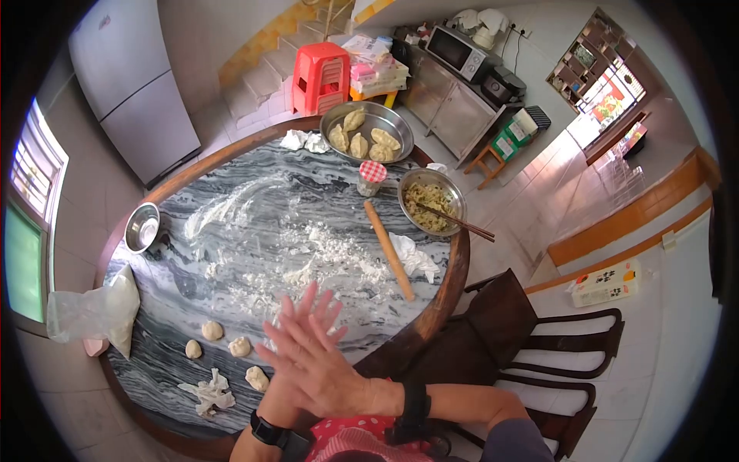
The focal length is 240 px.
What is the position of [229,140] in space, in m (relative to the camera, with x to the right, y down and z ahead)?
(-1.186, -0.887, 1.640)

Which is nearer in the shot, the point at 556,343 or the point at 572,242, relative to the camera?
the point at 556,343

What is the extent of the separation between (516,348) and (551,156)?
10.492ft

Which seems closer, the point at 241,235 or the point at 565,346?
the point at 241,235

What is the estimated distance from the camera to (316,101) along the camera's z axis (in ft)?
4.88

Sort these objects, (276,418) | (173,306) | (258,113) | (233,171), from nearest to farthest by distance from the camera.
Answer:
(276,418), (173,306), (233,171), (258,113)

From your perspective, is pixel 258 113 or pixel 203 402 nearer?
pixel 203 402

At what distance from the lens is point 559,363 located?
0.64 meters

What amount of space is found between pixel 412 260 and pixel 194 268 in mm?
572

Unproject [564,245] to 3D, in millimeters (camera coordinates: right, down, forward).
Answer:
(1699, 13, 1520)

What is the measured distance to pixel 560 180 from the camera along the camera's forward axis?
8.777 feet

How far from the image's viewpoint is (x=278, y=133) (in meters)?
0.69

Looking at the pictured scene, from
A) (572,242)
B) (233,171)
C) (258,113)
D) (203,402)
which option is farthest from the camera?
(258,113)

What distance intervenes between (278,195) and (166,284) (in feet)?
1.34

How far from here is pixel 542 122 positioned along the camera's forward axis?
114.3 centimetres

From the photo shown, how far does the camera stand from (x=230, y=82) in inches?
65.09

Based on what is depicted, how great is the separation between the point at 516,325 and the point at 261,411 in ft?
3.97

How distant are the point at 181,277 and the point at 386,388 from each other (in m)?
0.56

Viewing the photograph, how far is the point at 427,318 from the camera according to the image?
1.868 ft

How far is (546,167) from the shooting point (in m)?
2.56

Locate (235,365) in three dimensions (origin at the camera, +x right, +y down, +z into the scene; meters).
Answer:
(-0.306, 0.282, 0.431)

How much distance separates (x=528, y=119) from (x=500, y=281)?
3.524 feet

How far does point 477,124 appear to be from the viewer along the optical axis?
1.47 meters
